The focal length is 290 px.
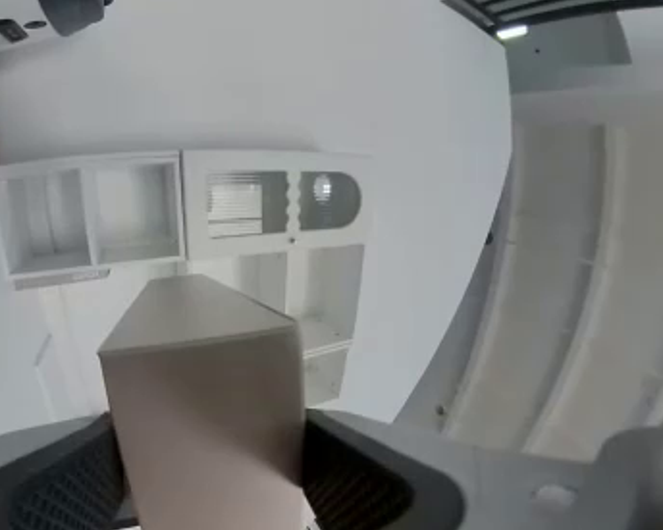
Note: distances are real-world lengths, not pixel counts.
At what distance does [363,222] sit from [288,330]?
1.015 meters

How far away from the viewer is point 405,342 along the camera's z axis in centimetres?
190.6

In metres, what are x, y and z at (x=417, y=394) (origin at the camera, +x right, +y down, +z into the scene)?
(1.504, 2.087, 4.816)

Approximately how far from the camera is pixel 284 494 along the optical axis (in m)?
0.083

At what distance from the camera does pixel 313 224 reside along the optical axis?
0.952m

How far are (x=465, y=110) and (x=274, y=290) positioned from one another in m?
1.659

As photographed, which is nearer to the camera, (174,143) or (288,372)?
(288,372)

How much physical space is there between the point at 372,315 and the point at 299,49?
50.97 inches

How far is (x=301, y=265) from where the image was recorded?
1260 mm

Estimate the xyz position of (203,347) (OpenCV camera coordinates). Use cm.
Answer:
(-3.3, 2.3, 7.0)

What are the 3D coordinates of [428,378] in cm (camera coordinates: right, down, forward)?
(167.5, 182.9, 485.2)

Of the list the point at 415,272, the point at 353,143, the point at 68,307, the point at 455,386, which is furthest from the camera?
the point at 455,386

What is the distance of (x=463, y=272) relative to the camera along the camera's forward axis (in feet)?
7.001

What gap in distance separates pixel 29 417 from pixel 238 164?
939 mm

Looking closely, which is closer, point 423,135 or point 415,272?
point 423,135

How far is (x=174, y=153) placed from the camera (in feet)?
2.132

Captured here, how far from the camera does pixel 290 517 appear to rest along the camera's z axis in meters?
0.085

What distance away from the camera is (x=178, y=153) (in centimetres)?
65.5

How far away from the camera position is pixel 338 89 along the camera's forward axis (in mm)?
1162

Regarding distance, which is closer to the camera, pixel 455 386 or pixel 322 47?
pixel 322 47

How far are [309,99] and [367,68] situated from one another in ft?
1.230

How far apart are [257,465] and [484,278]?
218.39 inches

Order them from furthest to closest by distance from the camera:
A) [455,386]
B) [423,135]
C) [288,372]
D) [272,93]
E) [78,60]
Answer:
1. [455,386]
2. [423,135]
3. [272,93]
4. [78,60]
5. [288,372]
